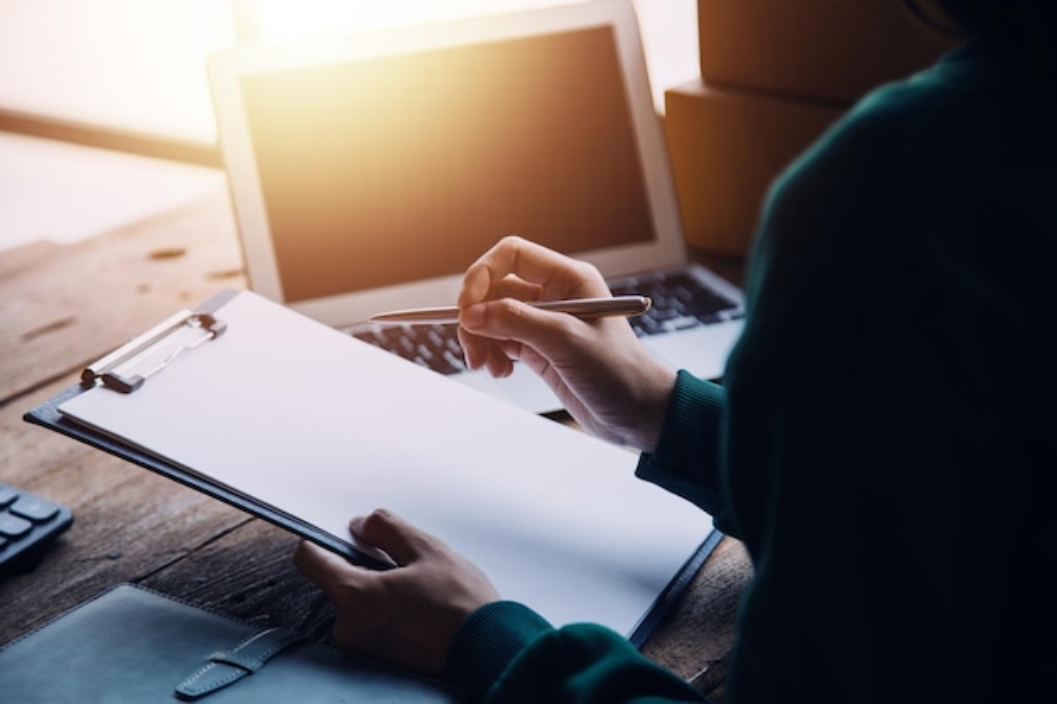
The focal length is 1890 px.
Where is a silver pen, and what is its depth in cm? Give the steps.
Location: (556, 306)
Endpoints: (370, 319), (650, 303)
Span in pixels = √((650 − 370)² + (319 − 303)²) = 280 px
True span ≈ 13.8 cm
Depth = focal length × true span ÷ span in pixels = 1890 × 13.8 ÷ 280 = 93.2 cm
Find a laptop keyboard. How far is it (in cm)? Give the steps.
Location: (662, 316)
Endpoints: (355, 336), (737, 303)
Span in pixels = √((737 − 355)² + (336 − 303)²) = 383 px
True span ≈ 23.4 cm
Depth = focal length × true span ÷ span in pixels = 1890 × 23.4 ÷ 383 = 115.5 cm
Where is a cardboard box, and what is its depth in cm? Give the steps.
Location: (733, 156)
Endpoints: (688, 243), (769, 95)
Span in pixels = √((769 − 688)² + (243 − 95)²) = 169 px
True span ≈ 11.1 cm
Depth = focal length × true span ÷ span in pixels = 1890 × 11.1 ÷ 169 = 124.1 cm
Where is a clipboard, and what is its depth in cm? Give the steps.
Location: (441, 502)
Endpoints: (92, 365), (699, 563)
Span in pixels = √((699 − 92)² + (563 − 365)²) = 638 px
True span ≈ 30.9 cm
Depth = focal length × true span ÷ span in pixels = 1890 × 30.9 ÷ 638 = 91.5 cm
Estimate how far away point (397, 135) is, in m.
1.193
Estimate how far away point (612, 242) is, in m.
1.210
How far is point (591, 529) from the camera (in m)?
0.906
